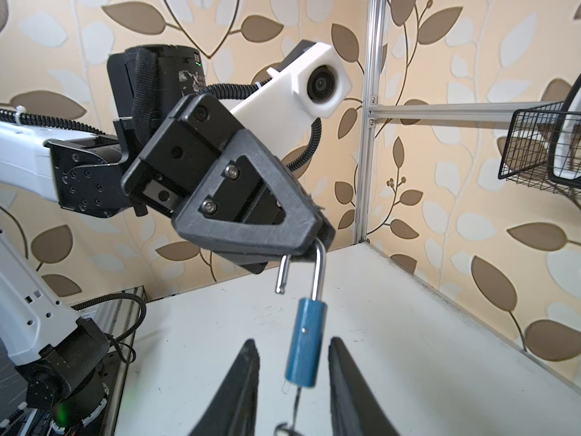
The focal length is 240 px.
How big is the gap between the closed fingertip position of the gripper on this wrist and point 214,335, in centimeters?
50.8

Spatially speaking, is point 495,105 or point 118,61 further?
point 495,105

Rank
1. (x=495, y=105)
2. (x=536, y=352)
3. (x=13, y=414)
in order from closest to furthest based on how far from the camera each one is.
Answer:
(x=13, y=414)
(x=495, y=105)
(x=536, y=352)

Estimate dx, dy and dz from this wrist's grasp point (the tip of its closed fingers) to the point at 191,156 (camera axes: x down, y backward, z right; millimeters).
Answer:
(-80, -40, -55)

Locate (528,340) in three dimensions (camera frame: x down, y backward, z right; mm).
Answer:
(232, -490, 479)

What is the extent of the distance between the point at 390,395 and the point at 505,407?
176 millimetres

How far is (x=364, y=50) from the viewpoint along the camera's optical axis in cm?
72.4

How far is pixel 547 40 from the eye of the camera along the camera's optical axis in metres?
0.390

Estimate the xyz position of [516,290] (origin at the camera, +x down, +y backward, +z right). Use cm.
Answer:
(13.8, -49.3, 46.1)

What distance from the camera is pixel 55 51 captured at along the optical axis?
0.479m

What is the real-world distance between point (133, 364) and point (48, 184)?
1.348 ft

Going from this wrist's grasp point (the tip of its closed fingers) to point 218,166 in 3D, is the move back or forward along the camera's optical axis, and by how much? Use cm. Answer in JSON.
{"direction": "forward", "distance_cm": 3.8}

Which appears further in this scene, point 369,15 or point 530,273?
point 369,15

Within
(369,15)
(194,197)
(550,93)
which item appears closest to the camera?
(194,197)

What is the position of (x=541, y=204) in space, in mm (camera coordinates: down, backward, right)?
(-24, -434, 454)

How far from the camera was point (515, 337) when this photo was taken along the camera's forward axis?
50.9cm

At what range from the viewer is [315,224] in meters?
0.094

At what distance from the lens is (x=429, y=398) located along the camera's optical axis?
1.335 feet

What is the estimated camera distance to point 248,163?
13.4 centimetres

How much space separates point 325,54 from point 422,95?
0.605 m

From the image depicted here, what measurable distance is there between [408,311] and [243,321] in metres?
0.386

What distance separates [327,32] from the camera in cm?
66.5

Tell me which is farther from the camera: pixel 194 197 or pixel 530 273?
pixel 530 273

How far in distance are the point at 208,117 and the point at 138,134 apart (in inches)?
4.43

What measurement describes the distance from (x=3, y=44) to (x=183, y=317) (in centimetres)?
60.5

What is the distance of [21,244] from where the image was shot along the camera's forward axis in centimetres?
56.1

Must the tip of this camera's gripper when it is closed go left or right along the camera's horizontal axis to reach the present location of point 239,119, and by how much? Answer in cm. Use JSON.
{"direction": "left", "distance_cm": 3.3}
